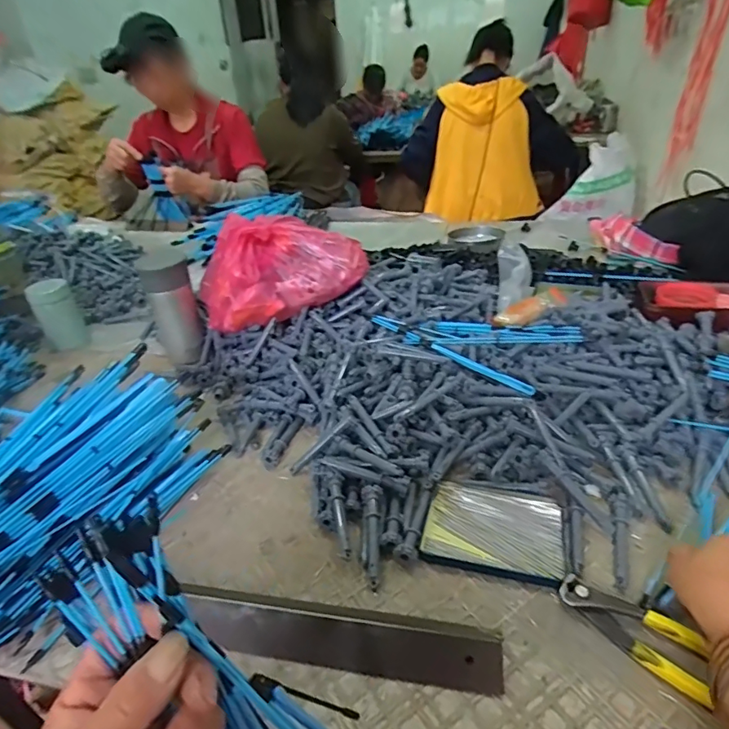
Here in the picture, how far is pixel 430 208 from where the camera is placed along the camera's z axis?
2.008m

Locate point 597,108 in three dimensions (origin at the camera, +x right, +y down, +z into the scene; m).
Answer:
(1.149, -1.265, 2.368)

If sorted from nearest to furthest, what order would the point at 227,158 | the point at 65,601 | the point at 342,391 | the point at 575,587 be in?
the point at 65,601 < the point at 575,587 < the point at 342,391 < the point at 227,158

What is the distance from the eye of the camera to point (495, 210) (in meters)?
1.921

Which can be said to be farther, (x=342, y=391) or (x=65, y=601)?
(x=342, y=391)

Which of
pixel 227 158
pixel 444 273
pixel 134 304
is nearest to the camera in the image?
pixel 444 273

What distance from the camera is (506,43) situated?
1.736 metres

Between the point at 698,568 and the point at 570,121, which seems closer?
the point at 698,568

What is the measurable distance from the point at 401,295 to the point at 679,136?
1276mm

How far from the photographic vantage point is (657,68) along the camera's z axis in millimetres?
1689

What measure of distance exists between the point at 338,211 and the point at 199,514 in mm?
1081

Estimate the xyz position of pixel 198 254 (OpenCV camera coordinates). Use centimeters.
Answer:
(-39.9, -26.6, 115.5)

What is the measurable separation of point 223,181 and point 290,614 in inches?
56.74

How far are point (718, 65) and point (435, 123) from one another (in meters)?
0.864

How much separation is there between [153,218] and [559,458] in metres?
1.346

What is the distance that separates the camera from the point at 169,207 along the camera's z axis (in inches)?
57.20

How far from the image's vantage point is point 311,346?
68.4cm

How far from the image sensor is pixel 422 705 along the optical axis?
1.127 ft

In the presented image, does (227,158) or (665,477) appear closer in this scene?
(665,477)

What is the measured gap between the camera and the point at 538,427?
1.699ft

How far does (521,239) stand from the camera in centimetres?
120.2

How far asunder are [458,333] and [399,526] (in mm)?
309

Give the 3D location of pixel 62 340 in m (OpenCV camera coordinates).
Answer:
(-0.578, -0.046, 0.918)
